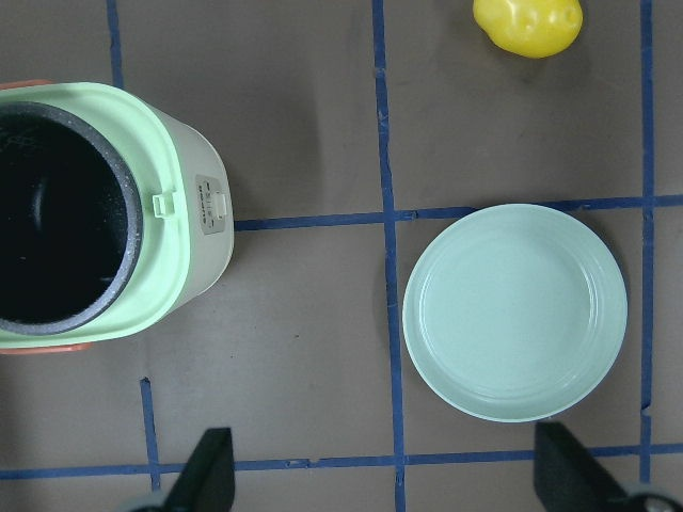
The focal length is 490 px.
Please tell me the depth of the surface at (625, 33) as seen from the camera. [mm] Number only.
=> 440
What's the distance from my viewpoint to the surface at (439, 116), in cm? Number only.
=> 45.3
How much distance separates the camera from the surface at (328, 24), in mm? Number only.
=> 448
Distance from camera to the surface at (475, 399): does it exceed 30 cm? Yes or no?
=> Yes
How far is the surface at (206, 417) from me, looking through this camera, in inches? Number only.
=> 19.3
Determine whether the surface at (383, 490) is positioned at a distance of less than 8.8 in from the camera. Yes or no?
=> No
